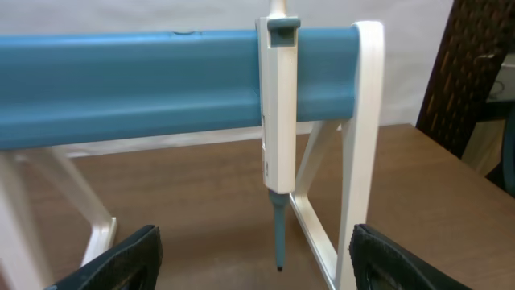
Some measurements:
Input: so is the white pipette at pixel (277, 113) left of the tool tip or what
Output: no
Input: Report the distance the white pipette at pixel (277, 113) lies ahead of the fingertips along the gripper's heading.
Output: The white pipette at pixel (277, 113) lies ahead of the gripper tips, along the gripper axis, by 11 cm.
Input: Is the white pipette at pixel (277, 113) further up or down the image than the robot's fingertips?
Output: The white pipette at pixel (277, 113) is further up in the image.
